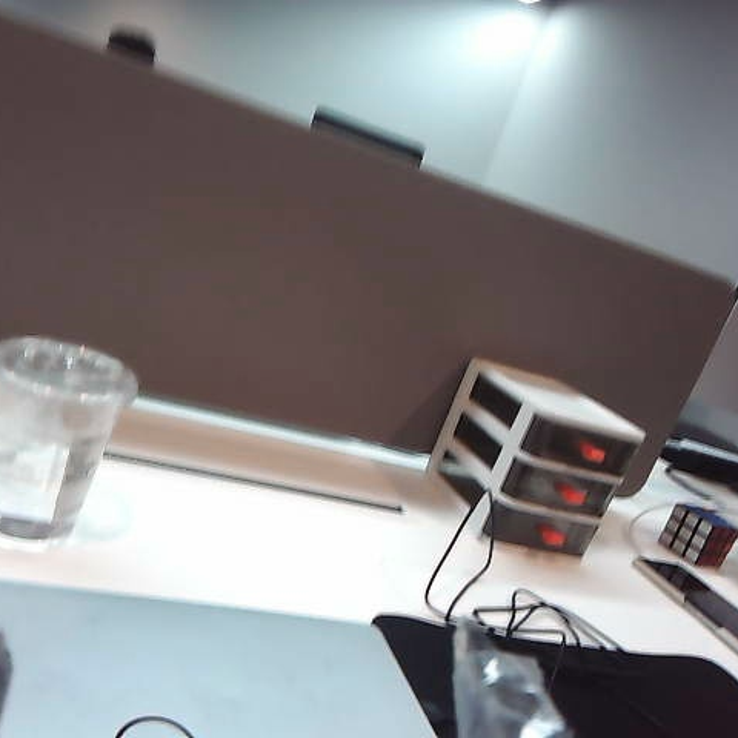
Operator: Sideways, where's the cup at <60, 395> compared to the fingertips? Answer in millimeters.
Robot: Left by 141 millimeters
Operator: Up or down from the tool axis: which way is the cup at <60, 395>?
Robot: Down
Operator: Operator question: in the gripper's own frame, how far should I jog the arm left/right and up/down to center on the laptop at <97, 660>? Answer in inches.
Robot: Left by 3.8 inches; down by 9.2 inches
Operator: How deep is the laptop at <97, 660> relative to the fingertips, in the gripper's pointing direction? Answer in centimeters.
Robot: 18.3 centimeters
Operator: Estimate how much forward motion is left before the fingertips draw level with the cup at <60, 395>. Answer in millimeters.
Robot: 307 millimeters
